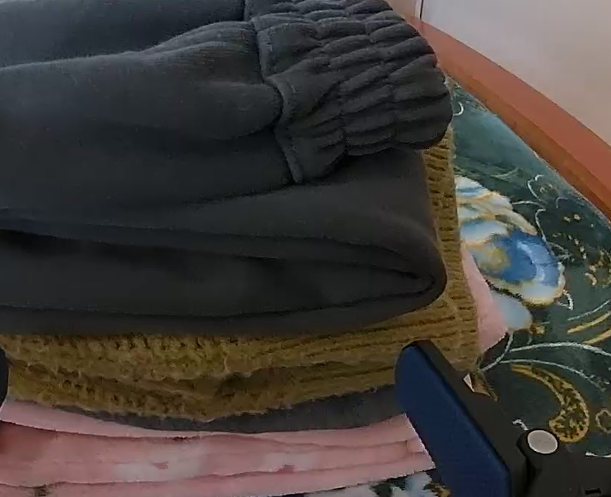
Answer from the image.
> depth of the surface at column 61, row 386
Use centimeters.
13.3 centimeters
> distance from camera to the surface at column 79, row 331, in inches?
4.4 inches
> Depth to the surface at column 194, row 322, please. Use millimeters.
116 millimeters
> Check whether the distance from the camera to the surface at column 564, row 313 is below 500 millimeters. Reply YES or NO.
YES
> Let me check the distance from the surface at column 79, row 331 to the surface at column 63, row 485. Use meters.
0.108 meters
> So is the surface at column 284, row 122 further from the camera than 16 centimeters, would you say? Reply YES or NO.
NO
